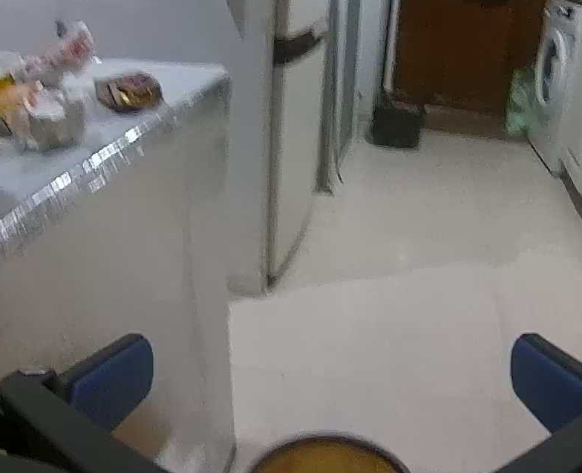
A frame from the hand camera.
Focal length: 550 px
**Which of these two is further from the camera: the spot at pixel (465, 361), the spot at pixel (474, 145)?**
spot at pixel (474, 145)

**Which of these two is further from the camera: the spot at pixel (537, 217), the spot at pixel (543, 48)?**
spot at pixel (543, 48)

**Which of these two is further from the camera: the spot at pixel (330, 6), the spot at pixel (537, 110)?**
spot at pixel (537, 110)

**How far back from the lens is the spot at pixel (403, 169) (metres)? Leave out the unit.**
2.45

**If you measured straight from the spot at pixel (465, 361) to the spot at pixel (543, 48) with a ruler, what would you get (metres)? Leave out the unit.**
2.03

**Q: distance between the spot at pixel (474, 145) and the spot at pixel (537, 217) (metres)? Leave out the unit.**
0.83

**distance the spot at pixel (330, 6) and the spot at pixel (403, 169)
In metres, please. Leave out the unit.**
0.97

